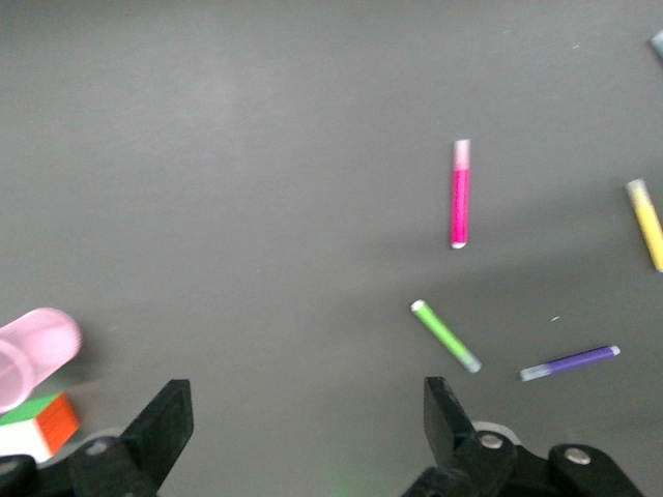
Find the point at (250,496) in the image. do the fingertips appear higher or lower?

higher

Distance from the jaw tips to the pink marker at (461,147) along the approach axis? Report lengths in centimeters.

33.6 cm

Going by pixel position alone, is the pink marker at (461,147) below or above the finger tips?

above

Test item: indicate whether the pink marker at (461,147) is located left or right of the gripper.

right

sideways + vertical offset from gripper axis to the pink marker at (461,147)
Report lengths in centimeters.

right 16.3 cm and up 16.1 cm

